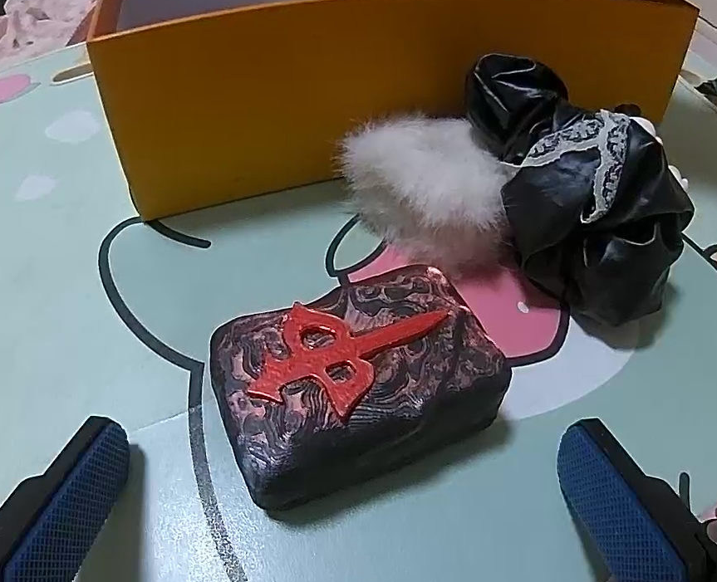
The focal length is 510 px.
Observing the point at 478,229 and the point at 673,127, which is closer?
the point at 478,229

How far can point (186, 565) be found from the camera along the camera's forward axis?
0.316 ft

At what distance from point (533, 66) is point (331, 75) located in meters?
0.065

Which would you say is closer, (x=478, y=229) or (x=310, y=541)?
(x=310, y=541)

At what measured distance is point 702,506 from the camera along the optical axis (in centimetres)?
10.4

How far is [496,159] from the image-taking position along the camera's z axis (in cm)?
15.1

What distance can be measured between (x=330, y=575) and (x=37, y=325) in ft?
0.356

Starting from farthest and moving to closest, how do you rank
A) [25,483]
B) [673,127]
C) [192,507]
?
1. [673,127]
2. [192,507]
3. [25,483]

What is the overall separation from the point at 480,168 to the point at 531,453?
0.270 ft

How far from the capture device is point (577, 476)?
102 mm

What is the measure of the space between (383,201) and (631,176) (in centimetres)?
7.4

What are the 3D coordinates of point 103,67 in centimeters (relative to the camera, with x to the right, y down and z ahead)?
(-7.0, -6.2, 11.8)

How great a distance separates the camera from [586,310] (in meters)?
0.142

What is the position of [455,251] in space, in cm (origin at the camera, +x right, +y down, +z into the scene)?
(2.9, -1.2, 15.1)

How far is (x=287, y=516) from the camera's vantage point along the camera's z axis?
10.6 cm

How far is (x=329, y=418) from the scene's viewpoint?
98 mm

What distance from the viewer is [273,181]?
17.3 centimetres

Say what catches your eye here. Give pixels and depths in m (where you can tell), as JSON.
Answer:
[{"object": "orange box", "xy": [378, 96], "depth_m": 0.161}, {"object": "red emblem", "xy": [357, 379], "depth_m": 0.103}, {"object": "white fur puff", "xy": [424, 188], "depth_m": 0.144}, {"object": "black lace scrunchie", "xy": [586, 188]}]
